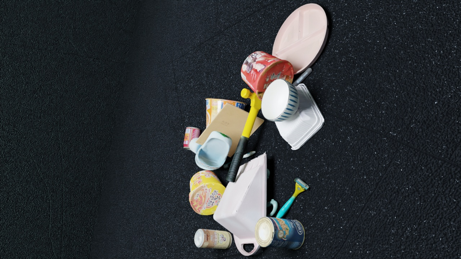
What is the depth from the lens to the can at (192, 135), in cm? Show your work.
Opposite edges: (189, 126), (189, 149)
Physical size across the view: about 10.0 cm
Size in pixels = 149 - 126 = 23 px
Focal length: about 330 px
Distance from the camera = focal length * physical size / size in pixels = 330 * 10.0 / 23 = 143.5 cm
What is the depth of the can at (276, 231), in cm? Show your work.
Opposite edges: (254, 231), (304, 234)
Physical size across the view: about 12.9 cm
Size in pixels = sqrt((304 - 254)^2 + (234 - 231)^2) = 50 px
Distance from the camera = focal length * physical size / size in pixels = 330 * 12.9 / 50 = 85.1 cm
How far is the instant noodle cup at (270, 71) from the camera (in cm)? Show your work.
Opposite edges: (247, 84), (289, 62)
Physical size across the view: about 14.4 cm
Size in pixels = sqrt((289 - 247)^2 + (84 - 62)^2) = 47 px
Distance from the camera = focal length * physical size / size in pixels = 330 * 14.4 / 47 = 101.1 cm
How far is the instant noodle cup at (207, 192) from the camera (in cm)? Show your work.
Opposite edges: (207, 170), (207, 215)
Physical size across the view: about 16.3 cm
Size in pixels = 215 - 170 = 45 px
Distance from the camera = focal length * physical size / size in pixels = 330 * 16.3 / 45 = 119.5 cm
